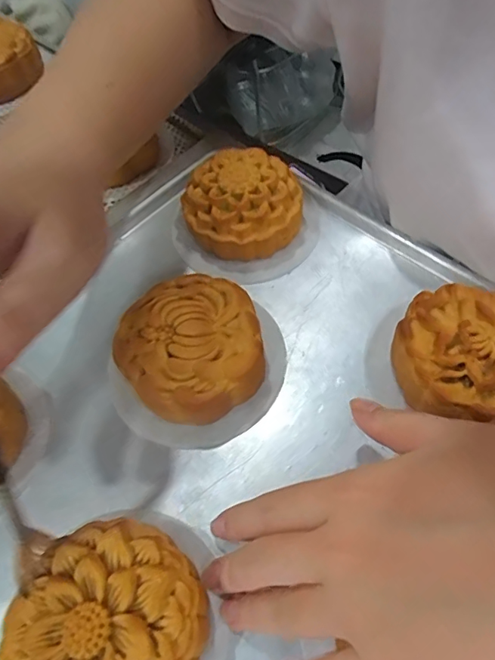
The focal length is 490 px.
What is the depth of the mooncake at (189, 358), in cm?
26.1
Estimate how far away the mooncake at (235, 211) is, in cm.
31.3
